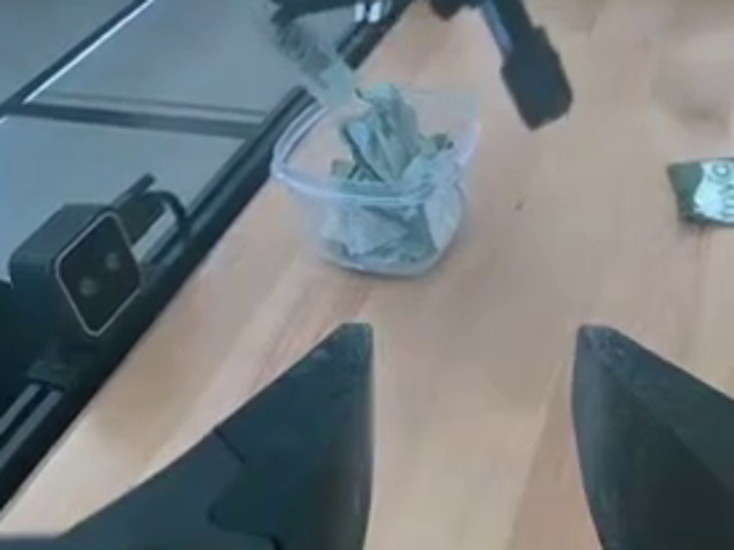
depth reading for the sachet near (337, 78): 38.0 centimetres
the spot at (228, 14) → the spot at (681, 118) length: 243.0 centimetres
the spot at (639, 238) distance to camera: 39.7 centimetres
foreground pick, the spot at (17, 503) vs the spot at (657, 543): the spot at (657, 543)
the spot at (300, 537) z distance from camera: 6.7 centimetres
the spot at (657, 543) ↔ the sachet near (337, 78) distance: 32.1 centimetres
